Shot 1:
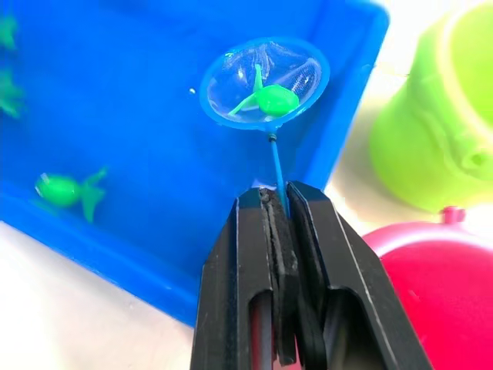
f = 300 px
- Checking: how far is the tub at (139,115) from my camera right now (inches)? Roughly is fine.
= 8
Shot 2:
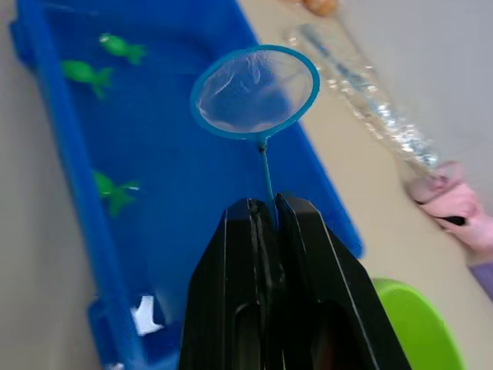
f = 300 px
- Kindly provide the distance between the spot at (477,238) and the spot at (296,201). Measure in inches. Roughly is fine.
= 20
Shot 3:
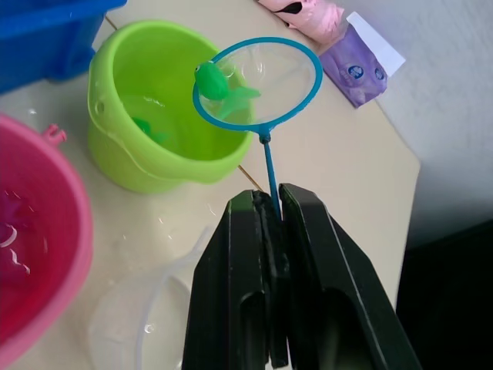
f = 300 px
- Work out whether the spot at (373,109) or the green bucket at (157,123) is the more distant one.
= spot at (373,109)
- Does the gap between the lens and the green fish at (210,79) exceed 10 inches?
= nope
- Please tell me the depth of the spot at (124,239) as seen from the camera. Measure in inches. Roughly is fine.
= 9
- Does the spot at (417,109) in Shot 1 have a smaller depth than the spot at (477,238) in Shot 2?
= yep
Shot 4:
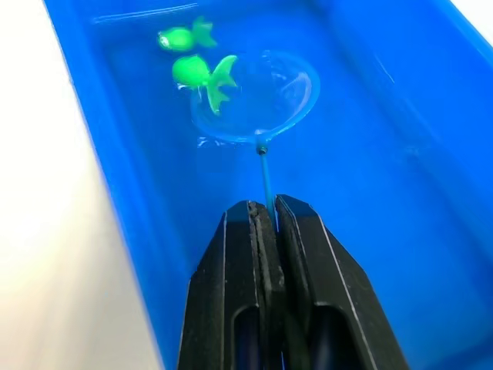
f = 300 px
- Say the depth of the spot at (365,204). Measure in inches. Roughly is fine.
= 7
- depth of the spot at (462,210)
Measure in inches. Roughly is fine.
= 7
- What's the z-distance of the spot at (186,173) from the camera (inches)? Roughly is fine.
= 6
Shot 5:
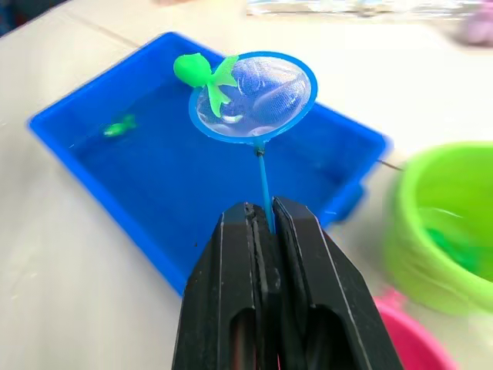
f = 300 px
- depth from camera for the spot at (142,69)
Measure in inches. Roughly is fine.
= 14
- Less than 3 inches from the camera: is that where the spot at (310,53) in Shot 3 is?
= nope
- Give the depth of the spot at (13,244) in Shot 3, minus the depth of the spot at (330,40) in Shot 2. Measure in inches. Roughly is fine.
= -15
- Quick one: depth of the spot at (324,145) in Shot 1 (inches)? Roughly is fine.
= 6
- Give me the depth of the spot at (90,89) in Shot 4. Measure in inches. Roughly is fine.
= 5
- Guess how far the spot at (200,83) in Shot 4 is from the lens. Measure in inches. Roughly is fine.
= 7
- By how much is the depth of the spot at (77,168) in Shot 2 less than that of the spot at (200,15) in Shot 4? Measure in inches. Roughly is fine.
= 2
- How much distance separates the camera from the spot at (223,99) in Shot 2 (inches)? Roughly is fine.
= 7
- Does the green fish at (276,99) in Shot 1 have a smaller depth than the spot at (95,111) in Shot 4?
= nope
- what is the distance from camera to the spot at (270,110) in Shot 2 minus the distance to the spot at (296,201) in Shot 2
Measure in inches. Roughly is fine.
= 3
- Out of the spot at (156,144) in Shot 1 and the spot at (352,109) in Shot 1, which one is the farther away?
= spot at (156,144) in Shot 1
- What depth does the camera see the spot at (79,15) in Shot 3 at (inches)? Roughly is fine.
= 7
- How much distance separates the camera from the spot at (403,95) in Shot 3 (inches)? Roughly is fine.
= 24
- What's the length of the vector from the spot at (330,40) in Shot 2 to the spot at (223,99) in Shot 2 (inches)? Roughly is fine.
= 18
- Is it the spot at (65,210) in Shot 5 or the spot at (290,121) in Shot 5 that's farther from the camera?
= spot at (65,210) in Shot 5
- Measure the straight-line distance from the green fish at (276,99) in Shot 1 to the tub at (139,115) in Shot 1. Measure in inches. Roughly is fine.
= 4
